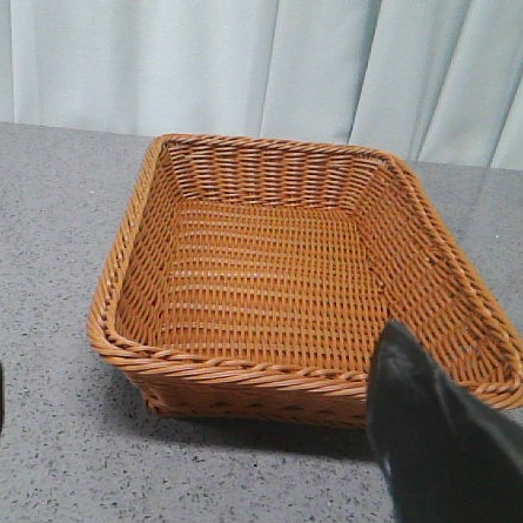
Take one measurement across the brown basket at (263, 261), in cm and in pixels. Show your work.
Real size: about 24.2 cm
Edge pixels: (104, 271), (489, 292)
Size in the image = sqrt((489 - 104)^2 + (292 - 271)^2) = 386 px
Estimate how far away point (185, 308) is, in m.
0.419
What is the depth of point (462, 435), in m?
0.079
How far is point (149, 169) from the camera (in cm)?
49.6
